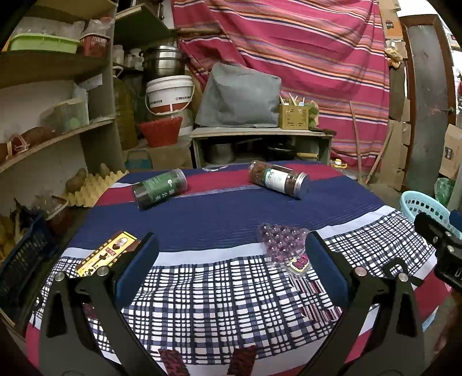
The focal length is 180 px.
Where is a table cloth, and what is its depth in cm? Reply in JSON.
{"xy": [219, 220], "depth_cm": 32.8}
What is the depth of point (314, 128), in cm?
92.2
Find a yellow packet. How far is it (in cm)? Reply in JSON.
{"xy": [107, 256], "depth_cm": 21.0}
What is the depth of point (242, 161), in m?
1.031
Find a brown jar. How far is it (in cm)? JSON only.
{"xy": [278, 179], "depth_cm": 38.5}
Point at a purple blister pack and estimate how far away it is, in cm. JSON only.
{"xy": [284, 243], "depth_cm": 24.9}
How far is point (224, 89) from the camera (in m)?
0.853
